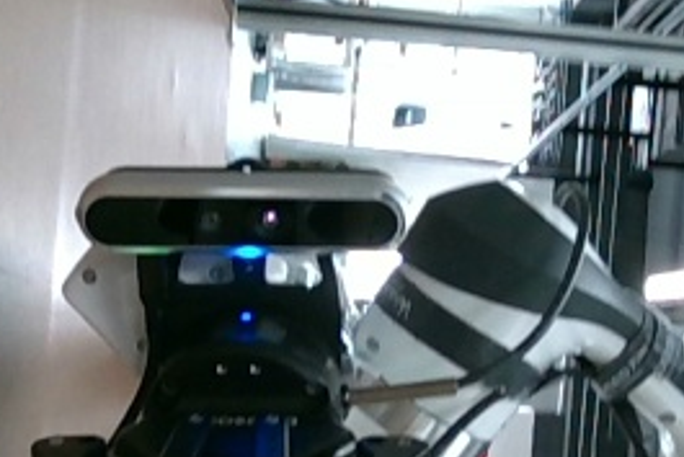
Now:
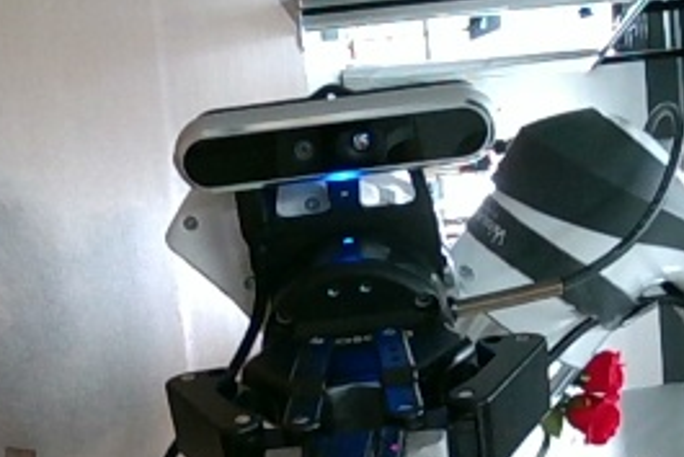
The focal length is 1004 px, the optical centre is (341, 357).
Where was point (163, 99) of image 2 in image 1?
out of view
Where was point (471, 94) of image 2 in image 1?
moved
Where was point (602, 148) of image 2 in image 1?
moved
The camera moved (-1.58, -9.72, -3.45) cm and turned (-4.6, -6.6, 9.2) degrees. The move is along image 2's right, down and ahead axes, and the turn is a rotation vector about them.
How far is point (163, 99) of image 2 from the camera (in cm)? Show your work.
Match in image 1: out of view, so can't triangulate
Depth: about 68.4 cm
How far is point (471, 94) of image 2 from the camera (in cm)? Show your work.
Match in image 1: it moved, so can't triangulate
Depth: about 32.6 cm
